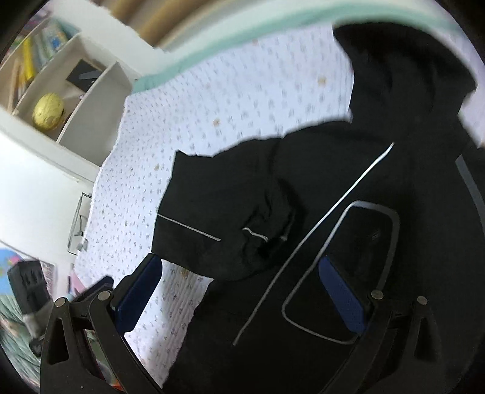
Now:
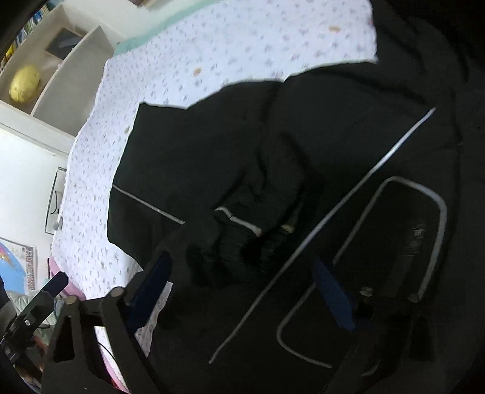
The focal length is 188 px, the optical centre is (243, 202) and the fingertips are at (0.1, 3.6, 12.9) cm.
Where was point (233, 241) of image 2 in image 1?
[254, 244]
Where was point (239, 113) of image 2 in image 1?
[252, 165]
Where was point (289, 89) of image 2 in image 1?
[286, 144]
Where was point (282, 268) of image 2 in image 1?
[284, 265]
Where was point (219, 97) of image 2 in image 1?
[237, 150]
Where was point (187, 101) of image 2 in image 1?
[211, 149]
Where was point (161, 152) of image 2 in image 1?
[196, 190]
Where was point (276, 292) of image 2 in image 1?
[281, 281]
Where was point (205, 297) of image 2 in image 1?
[230, 287]
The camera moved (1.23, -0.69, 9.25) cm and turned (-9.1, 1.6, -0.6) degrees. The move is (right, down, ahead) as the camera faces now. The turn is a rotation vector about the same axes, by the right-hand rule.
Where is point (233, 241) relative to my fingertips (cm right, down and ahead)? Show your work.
Same point in image 1: (254, 244)
Lens distortion: too large to triangulate
Depth: about 12.3 cm
Right of the camera = (x - centre x) * depth / focal length = (233 - 243) * 12.3 / 188 = -0.7 cm
Down from the camera = (y - centre y) * depth / focal length = (241 - 202) * 12.3 / 188 = 2.6 cm
From the fingertips = (right, down, depth) - fingertips = (-0.7, 2.6, 12.3) - (0.1, 3.6, 12.9) = (-0.8, -1.0, -0.6) cm
Between the fingers? maybe
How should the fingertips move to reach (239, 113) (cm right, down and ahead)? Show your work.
Same point in image 1: (252, 165)
Lens distortion: too large to triangulate
Depth: about 18.4 cm
Right of the camera: about -0.4 cm
Down from the camera: about -9.5 cm
From the fingertips = (right, down, depth) - fingertips = (-0.4, -9.5, 18.4) - (0.1, 3.6, 12.9) = (-0.5, -13.1, 5.5) cm
Between the fingers? no
